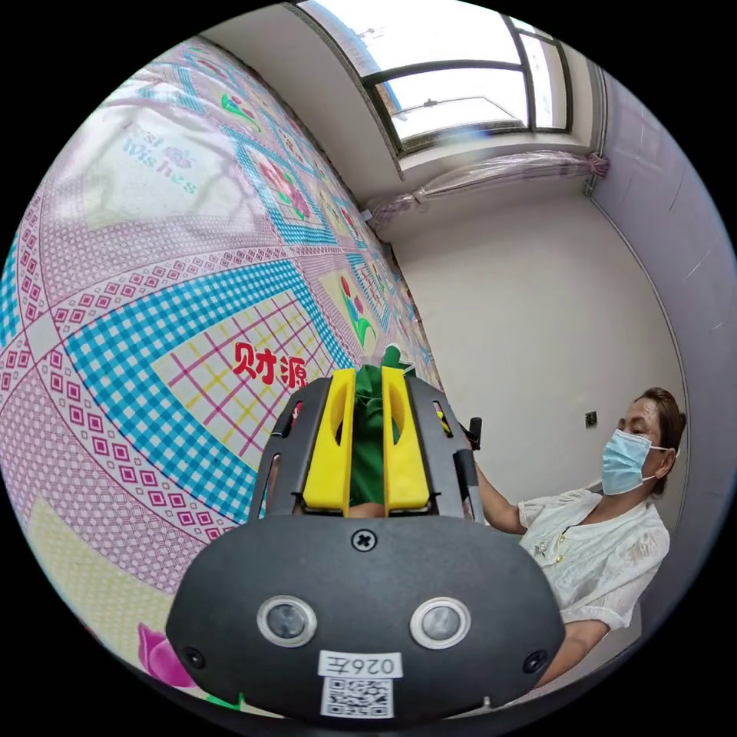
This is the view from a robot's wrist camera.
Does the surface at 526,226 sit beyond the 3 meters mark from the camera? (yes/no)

no

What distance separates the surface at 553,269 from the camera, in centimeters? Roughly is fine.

About 126 centimeters from the camera.

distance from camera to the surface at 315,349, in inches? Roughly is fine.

Maybe 11 inches.

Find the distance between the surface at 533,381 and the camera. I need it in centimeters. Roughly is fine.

Close to 129 centimeters.

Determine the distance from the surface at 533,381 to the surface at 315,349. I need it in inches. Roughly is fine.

Around 62 inches, point to point.

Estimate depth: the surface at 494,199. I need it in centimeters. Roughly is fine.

Approximately 132 centimeters.

